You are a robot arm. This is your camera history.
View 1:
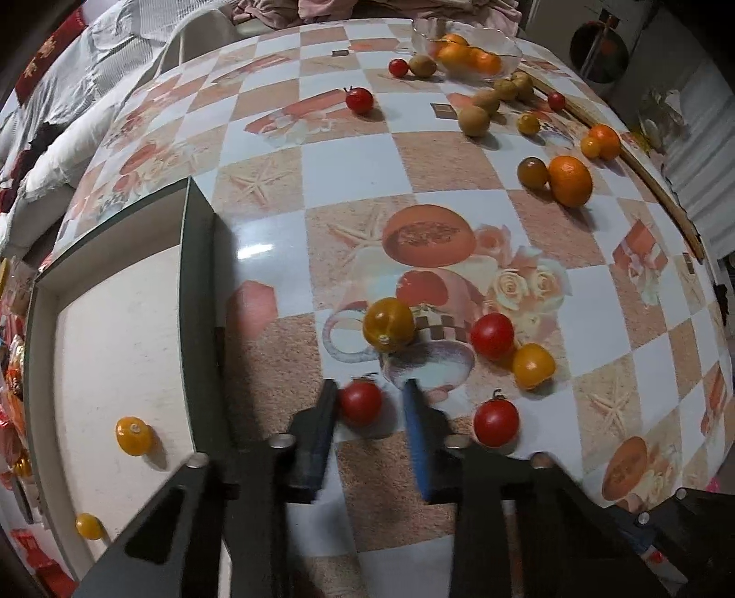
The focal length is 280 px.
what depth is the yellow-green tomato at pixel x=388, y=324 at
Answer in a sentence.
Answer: I'd estimate 11.7 cm.
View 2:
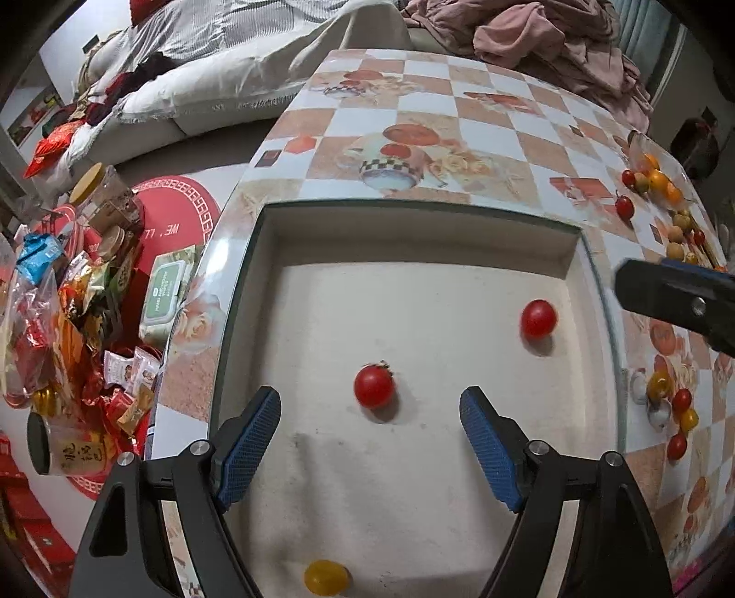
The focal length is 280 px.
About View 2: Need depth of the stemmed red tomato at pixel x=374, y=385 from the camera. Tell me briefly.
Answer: About 12.8 cm from the camera.
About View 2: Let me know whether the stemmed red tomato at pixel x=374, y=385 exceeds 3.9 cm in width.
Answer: no
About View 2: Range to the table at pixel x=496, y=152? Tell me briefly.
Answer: Estimated at 21.9 cm.
